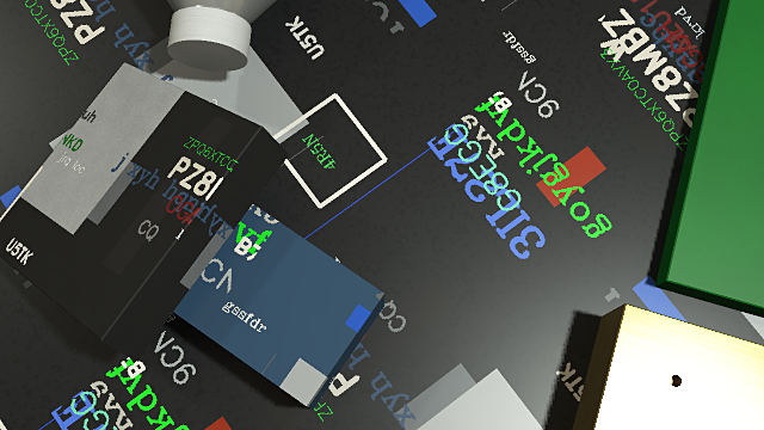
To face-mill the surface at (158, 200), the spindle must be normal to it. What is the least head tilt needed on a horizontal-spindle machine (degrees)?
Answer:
58°
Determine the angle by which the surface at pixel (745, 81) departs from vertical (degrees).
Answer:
90°
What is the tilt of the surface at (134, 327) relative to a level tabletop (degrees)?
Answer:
58°
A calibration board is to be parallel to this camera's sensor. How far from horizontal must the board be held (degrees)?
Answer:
13°
